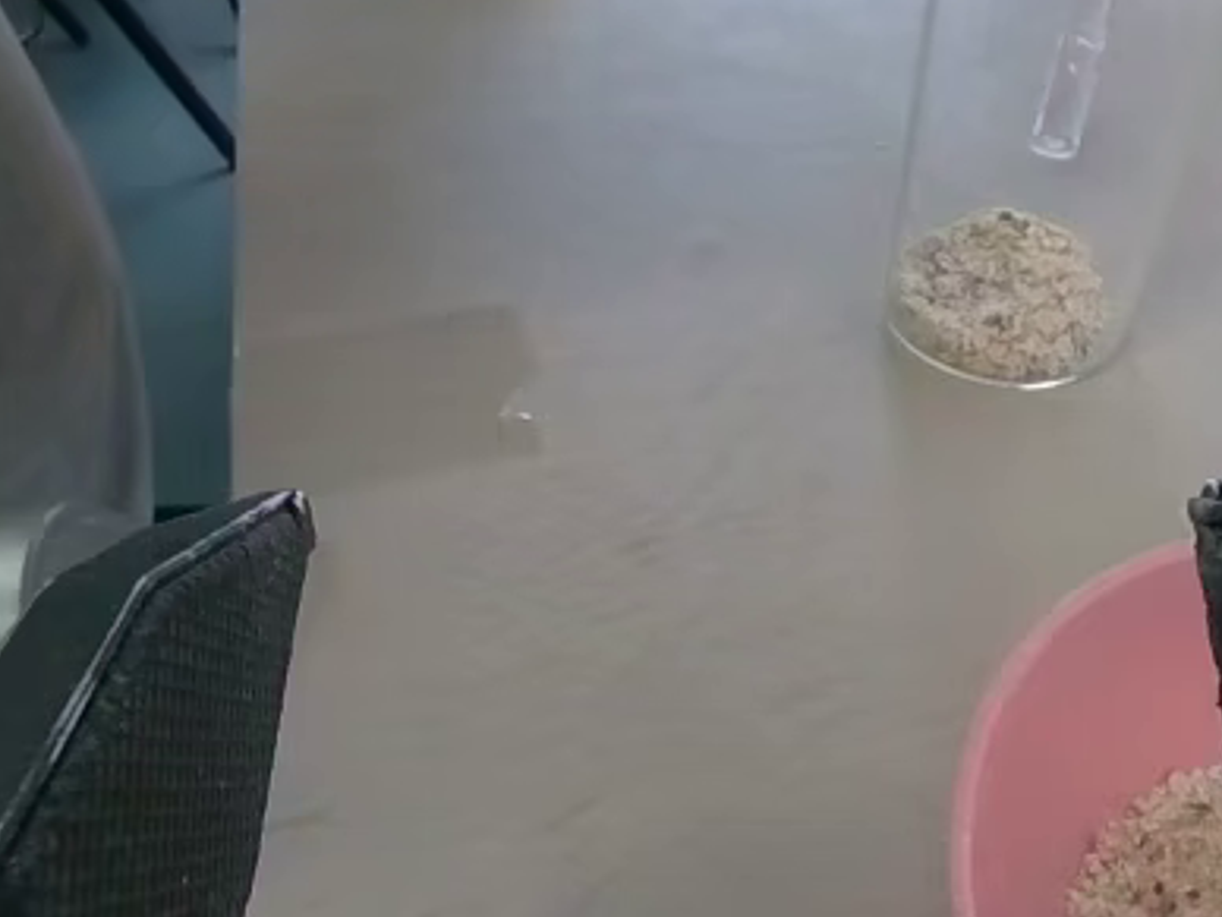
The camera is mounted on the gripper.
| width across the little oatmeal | 0.05 m |
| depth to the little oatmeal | 0.31 m |
